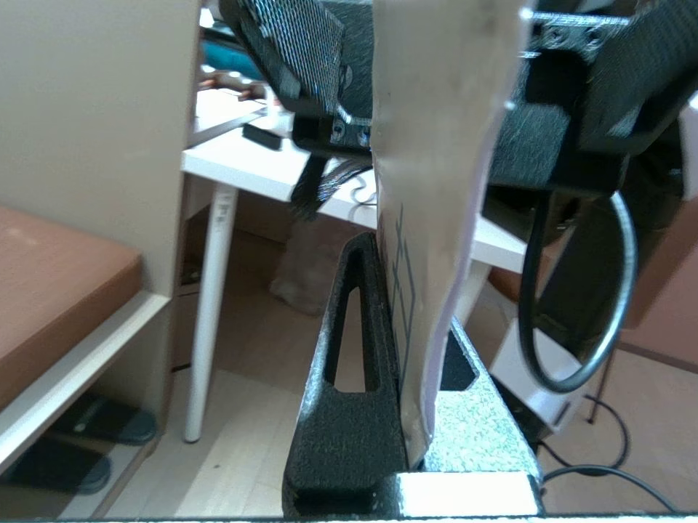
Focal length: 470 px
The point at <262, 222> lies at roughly 2121 mm from the camera.
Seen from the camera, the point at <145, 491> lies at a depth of 1008 mm.
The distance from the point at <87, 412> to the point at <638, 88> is 1149 mm.
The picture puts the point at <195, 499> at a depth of 1023 mm.
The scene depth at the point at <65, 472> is 885 mm.
